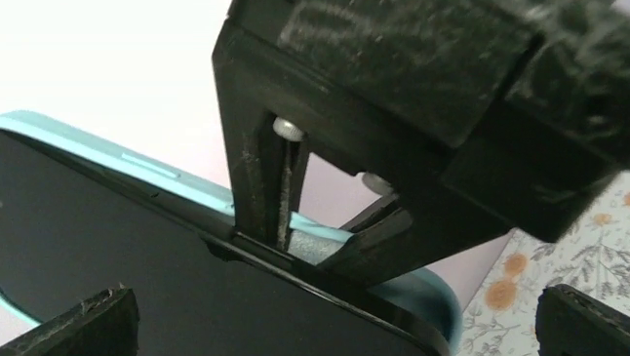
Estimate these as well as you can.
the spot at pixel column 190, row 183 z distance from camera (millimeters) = 114
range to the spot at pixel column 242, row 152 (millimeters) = 91
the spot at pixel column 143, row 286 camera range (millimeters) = 121
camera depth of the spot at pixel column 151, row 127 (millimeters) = 395
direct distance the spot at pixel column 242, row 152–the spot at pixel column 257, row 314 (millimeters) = 43
